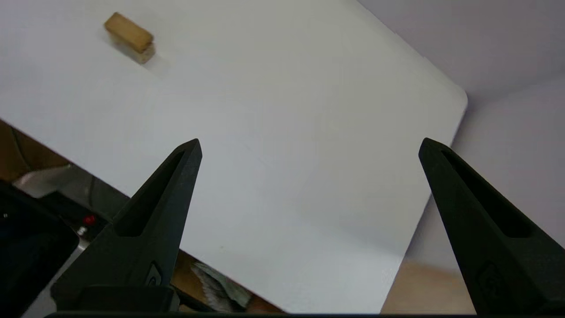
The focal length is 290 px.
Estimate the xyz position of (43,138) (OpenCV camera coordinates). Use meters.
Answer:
(-0.342, -0.033, 0.403)

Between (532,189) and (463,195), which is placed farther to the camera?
(532,189)

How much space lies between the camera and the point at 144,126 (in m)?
0.448

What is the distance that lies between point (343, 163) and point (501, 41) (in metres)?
0.349

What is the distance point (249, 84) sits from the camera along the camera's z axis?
20.41 inches

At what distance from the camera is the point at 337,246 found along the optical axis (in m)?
0.495

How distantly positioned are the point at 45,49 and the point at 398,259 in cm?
68.1

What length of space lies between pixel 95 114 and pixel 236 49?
0.261 meters

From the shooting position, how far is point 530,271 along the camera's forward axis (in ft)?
0.221

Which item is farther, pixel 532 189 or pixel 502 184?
pixel 502 184

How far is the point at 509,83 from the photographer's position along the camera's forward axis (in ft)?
1.772

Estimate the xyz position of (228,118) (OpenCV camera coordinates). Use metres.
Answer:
(-0.094, -0.075, 0.492)

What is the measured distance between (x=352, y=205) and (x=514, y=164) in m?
0.260

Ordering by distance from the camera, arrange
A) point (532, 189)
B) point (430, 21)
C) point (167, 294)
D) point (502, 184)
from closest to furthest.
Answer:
point (167, 294) < point (532, 189) < point (502, 184) < point (430, 21)

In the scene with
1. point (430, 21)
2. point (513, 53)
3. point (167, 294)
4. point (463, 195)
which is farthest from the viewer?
point (430, 21)

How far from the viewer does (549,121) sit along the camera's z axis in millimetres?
446

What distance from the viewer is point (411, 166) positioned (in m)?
0.583

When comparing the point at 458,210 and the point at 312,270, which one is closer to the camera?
the point at 458,210

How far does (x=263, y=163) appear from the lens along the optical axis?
1.610 feet

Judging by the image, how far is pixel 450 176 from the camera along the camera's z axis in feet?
0.332

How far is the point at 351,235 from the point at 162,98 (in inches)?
15.69

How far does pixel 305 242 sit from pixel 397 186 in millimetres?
222

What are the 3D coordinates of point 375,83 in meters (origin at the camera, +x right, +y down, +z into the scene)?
(0.197, -0.166, 0.604)
